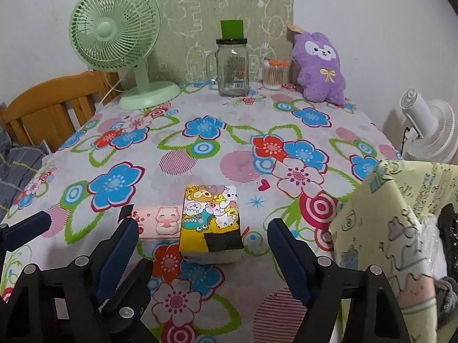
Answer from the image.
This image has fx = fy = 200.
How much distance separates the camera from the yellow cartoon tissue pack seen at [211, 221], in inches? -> about 6.4 in
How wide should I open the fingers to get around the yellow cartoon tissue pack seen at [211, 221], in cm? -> about 5.0 cm
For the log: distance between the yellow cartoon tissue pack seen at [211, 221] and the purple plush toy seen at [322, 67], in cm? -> about 45.2 cm
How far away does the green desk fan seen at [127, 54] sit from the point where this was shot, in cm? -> about 34.3 cm
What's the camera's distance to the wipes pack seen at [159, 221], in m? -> about 0.189 m
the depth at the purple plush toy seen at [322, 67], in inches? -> about 14.5 in
